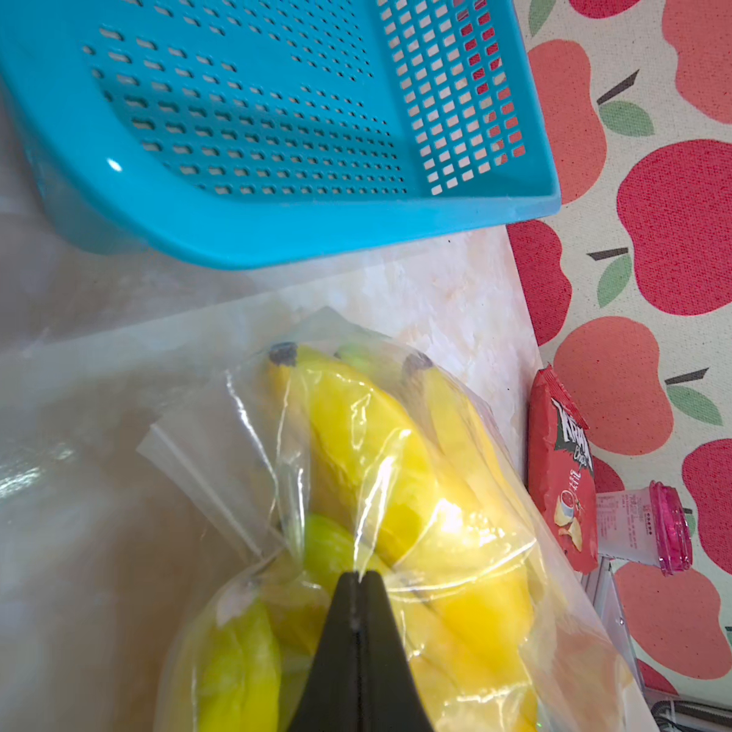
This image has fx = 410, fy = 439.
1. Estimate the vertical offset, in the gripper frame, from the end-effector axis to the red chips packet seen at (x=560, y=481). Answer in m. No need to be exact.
Down 0.22 meters
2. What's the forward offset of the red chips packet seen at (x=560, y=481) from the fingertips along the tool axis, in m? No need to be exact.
Approximately 0.28 meters
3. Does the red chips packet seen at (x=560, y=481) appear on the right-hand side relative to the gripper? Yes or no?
Yes
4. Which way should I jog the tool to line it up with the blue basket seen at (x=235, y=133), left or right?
Left
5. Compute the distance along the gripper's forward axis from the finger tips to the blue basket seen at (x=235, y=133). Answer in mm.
Approximately 182 millimeters
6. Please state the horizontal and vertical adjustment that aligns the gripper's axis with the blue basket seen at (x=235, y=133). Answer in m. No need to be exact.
Left 0.07 meters, up 0.09 meters
